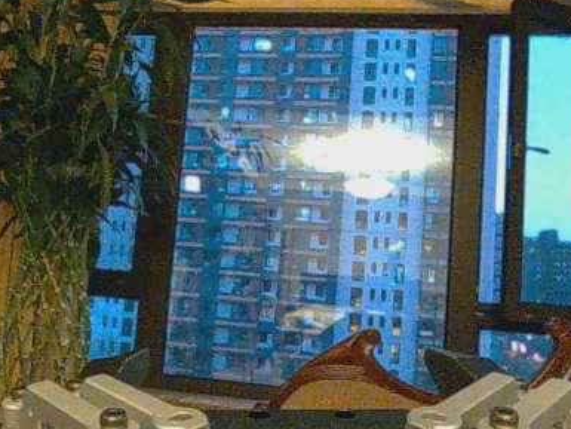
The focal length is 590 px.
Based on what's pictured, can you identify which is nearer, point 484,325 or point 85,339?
point 85,339

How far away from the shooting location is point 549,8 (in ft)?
7.92

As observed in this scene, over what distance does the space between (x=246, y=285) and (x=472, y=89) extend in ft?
4.30

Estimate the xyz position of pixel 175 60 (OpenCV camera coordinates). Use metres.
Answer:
(-0.491, -0.686, 2.586)

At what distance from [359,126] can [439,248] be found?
63.9cm

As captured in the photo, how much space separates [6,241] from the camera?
231.8 centimetres

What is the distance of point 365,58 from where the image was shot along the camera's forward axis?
2661 millimetres

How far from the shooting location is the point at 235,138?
267.0 centimetres

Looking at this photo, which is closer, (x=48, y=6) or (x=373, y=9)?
(x=48, y=6)

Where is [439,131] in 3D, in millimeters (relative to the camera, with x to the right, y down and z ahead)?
(673, -365, 2607)

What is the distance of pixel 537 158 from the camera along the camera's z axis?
2.48m

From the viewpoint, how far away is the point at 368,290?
2.56 meters

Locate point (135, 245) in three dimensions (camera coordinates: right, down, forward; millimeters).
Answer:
(-690, 142, 2650)

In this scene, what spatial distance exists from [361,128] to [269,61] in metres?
0.52

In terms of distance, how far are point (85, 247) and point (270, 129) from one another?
3.726ft

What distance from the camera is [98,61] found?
6.595ft

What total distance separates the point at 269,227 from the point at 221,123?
1.728 feet

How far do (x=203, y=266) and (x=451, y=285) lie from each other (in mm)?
1081

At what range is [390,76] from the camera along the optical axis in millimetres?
2646

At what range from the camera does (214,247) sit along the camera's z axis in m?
2.63
